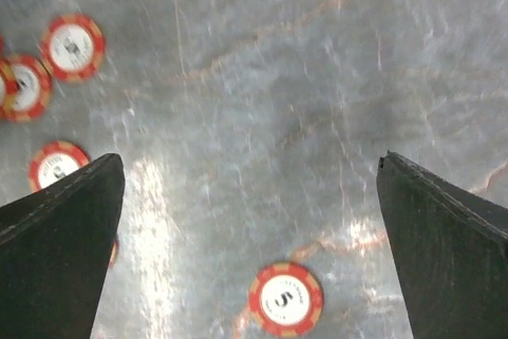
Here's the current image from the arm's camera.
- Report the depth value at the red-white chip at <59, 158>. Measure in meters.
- I'd say 0.266 meters.
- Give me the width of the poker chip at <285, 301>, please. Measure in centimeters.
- My estimate is 4.1 centimeters.
